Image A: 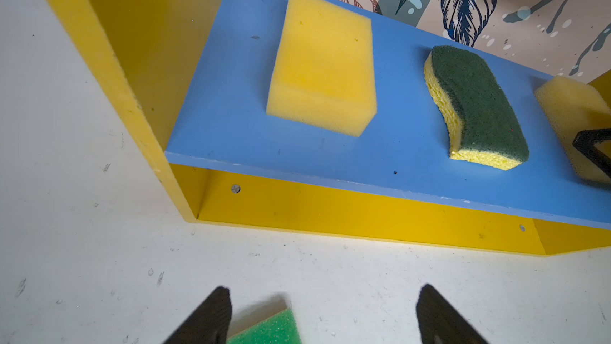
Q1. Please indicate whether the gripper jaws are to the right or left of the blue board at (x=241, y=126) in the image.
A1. right

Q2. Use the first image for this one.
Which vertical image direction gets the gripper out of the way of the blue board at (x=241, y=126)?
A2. down

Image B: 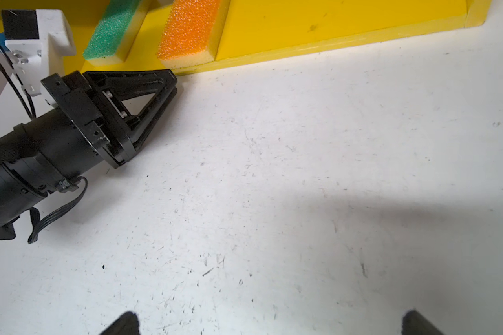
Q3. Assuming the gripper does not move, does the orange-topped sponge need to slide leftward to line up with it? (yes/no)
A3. no

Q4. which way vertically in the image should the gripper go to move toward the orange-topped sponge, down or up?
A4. up

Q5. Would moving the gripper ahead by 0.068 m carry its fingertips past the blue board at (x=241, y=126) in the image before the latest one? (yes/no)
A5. no

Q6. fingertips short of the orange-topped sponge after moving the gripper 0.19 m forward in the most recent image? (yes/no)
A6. yes

